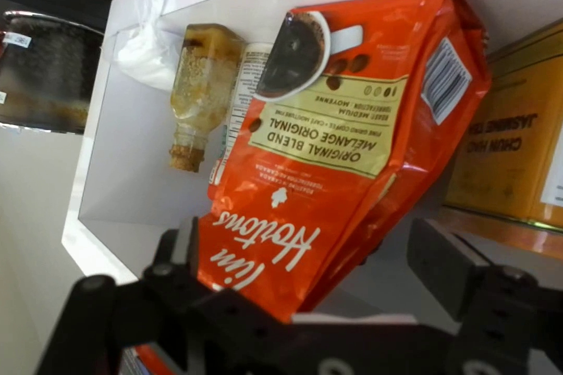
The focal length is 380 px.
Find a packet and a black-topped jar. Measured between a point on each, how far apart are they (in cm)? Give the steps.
Packet: pixel (374, 85), depth ≈ 19.2 cm
Black-topped jar: pixel (40, 82), depth ≈ 43.2 cm
Difference in the image plane ≈ 29.4 cm
Depth difference = 43.2 − 19.2 = 24.0 cm
Total distance = √(difference in the image plane² + depth difference²) = √(29.4² + 24.0²) = 38.0 cm
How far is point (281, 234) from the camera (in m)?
0.211
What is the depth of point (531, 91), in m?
0.190
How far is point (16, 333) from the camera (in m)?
1.127
